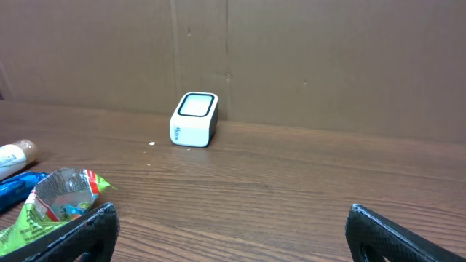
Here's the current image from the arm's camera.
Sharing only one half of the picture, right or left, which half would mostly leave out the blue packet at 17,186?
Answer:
right
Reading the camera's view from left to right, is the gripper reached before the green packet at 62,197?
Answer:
no
